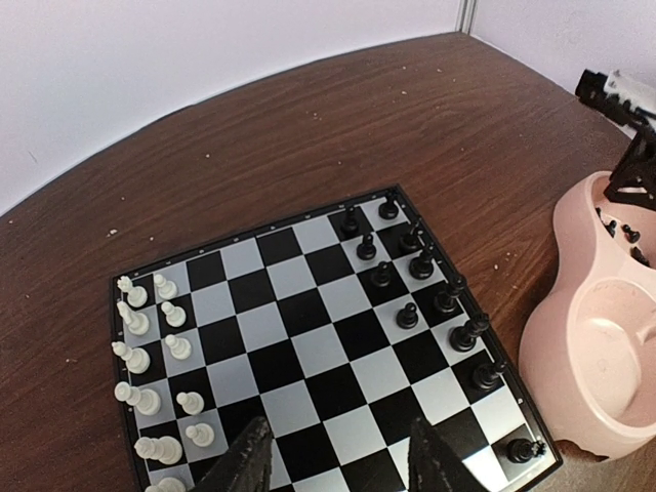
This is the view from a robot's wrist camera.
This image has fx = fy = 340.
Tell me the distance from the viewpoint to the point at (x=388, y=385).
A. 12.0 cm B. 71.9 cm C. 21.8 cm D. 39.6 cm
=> C.
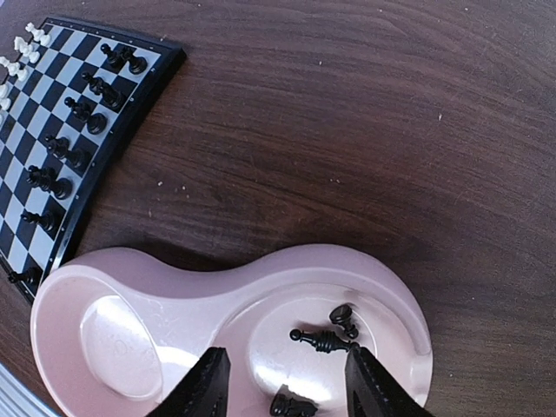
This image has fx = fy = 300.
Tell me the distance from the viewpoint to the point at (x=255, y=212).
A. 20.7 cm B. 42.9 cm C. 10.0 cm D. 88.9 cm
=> A.
